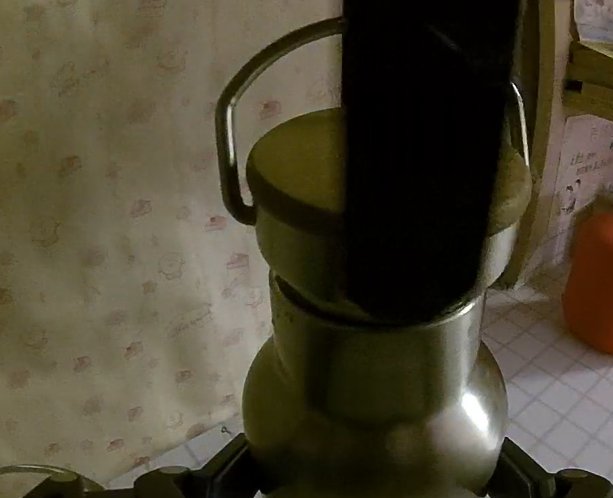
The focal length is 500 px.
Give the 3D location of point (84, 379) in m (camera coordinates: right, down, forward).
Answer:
(-0.105, 0.057, 0.216)

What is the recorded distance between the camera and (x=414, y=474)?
95 millimetres

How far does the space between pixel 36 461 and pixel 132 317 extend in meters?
0.092

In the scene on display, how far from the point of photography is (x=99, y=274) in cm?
20.3

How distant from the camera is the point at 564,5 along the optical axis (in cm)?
27.7

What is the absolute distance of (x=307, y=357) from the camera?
0.093m

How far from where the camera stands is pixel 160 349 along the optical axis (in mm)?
236

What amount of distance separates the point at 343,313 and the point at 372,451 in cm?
3.2

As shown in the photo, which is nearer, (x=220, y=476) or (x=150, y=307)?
(x=220, y=476)

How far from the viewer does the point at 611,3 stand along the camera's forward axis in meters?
0.310

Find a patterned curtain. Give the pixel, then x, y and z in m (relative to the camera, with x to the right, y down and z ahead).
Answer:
[32, 163], at (-0.102, -0.034, 0.167)

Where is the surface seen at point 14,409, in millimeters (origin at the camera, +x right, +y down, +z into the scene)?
(-137, 67, 197)

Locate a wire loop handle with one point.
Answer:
[234, 116]

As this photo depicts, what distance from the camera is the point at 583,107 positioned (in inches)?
11.90

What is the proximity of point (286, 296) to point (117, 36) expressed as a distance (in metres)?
0.134

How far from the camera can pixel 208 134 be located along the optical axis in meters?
0.208

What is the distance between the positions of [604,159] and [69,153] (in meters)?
0.409

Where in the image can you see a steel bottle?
[370,434]

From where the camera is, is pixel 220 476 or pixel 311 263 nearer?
pixel 311 263

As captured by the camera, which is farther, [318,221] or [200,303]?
[200,303]
